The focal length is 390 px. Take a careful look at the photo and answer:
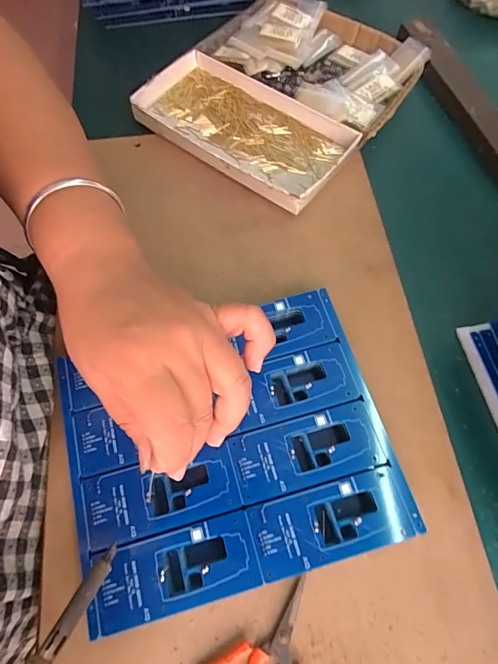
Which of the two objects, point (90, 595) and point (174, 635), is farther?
point (174, 635)

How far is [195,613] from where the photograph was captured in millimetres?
225

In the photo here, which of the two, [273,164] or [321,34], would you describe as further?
[321,34]

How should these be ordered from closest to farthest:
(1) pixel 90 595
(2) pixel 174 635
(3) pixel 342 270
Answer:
(1) pixel 90 595
(2) pixel 174 635
(3) pixel 342 270

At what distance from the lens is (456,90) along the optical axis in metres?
0.366

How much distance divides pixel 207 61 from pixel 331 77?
0.121 m

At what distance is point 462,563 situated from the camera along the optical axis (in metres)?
0.235

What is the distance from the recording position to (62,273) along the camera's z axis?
0.200 m

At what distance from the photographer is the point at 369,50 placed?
1.254 feet

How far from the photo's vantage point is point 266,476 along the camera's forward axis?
0.236m

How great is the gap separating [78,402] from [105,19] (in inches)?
16.38

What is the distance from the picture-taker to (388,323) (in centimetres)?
29.3

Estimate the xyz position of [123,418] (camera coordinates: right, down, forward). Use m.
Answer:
(-0.064, 0.043, 0.194)

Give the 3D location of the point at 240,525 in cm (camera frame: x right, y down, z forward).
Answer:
(-0.6, 11.1, 22.5)

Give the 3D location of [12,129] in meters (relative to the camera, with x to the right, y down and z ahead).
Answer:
(-0.141, -0.120, 0.223)

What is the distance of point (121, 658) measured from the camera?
8.44 inches

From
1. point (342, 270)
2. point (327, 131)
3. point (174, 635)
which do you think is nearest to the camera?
point (174, 635)

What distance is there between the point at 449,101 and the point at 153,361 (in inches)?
14.97

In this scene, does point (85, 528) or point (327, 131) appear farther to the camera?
point (327, 131)

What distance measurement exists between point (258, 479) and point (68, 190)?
202mm

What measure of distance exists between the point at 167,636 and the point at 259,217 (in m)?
0.293

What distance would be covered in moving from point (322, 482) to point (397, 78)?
14.05 inches

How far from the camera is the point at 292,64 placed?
37.1 cm
